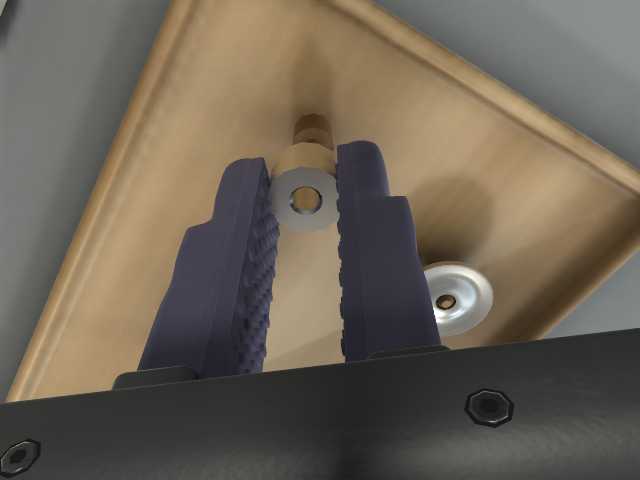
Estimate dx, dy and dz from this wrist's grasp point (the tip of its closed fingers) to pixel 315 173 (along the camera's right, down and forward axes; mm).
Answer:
(2, -1, -13)

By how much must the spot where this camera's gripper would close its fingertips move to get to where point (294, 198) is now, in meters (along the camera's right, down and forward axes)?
(-0.003, 0.004, -0.004)

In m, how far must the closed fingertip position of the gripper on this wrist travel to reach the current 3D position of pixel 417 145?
0.044

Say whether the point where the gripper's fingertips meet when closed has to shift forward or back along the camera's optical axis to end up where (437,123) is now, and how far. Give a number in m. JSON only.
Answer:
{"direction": "forward", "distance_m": 0.021}

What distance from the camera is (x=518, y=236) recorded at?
0.196m

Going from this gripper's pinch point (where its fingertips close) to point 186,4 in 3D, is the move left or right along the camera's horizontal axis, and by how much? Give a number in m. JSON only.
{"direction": "left", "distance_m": 0.030}

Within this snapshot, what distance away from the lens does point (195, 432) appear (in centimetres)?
6.3

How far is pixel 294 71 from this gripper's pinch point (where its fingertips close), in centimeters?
3.5

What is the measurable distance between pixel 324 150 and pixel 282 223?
0.021 meters

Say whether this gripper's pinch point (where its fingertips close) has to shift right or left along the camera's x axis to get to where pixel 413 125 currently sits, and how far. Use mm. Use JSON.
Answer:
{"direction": "right", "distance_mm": 31}

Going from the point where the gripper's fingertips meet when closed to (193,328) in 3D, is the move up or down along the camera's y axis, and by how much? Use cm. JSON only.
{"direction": "down", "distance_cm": 2.9}

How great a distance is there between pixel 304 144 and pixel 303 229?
21mm

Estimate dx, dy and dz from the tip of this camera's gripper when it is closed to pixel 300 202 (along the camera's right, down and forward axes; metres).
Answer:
(-0.002, 0.005, -0.003)

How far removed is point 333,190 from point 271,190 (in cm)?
1.5

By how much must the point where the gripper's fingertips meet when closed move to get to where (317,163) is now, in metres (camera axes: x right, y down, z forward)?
(0.003, -0.004, -0.011)

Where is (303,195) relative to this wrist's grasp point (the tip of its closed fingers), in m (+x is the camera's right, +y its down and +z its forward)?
(-0.001, 0.003, 0.000)

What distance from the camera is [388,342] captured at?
8.5 centimetres

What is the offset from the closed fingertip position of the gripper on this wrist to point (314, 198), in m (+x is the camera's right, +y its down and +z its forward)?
(0.002, 0.004, -0.002)

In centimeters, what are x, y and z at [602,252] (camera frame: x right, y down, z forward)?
(9.5, 0.4, 19.6)

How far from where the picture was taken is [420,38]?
152 millimetres
